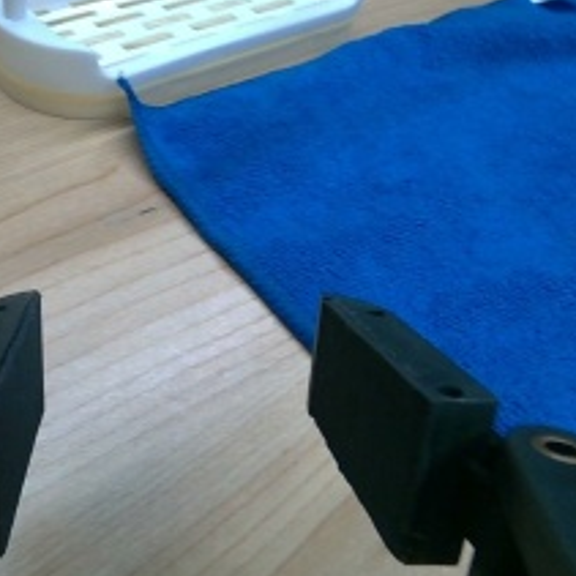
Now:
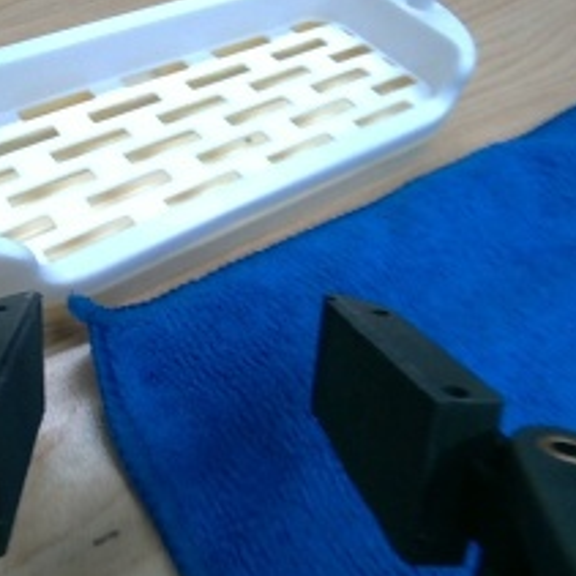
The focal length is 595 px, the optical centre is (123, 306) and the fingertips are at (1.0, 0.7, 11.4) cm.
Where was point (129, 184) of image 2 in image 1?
[168, 19]
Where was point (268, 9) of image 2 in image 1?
out of view
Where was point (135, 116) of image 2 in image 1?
out of view
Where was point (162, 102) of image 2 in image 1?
out of view
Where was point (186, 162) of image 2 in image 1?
[202, 10]
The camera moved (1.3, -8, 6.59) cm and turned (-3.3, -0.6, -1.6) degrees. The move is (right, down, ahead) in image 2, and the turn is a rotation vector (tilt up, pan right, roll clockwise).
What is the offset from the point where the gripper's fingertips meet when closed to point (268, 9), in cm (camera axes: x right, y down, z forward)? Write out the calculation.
In image 1: out of view, so can't triangulate
Depth by eye ≈ 18.0 cm
Right of the camera = (x − centre x) × depth / focal length = (268 − 123) × 18.0 / 595 = 4.4 cm
Down from the camera = (y − centre y) × depth / focal length = (9 − 306) × 18.0 / 595 = -9.0 cm
From the fingertips = (right, down, depth) − fingertips = (4.4, -9.0, 18.0) − (1.0, 0.7, 11.4) = (3.4, -9.7, 6.6) cm
If I closed now, would that point be between the fingertips? no
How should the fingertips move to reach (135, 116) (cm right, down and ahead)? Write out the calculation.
In image 1: out of view, so can't triangulate
Depth by eye ≈ 15.7 cm
Right of the camera = (x − centre x) × depth / focal length = (135 − 123) × 15.7 / 595 = 0.3 cm
Down from the camera = (y − centre y) × depth / focal length = (116 − 306) × 15.7 / 595 = -5.0 cm
From the fingertips = (right, down, depth) − fingertips = (0.3, -5.0, 15.7) − (1.0, 0.7, 11.4) = (-0.7, -5.7, 4.3) cm
If I closed now, would that point be between the fingertips? no
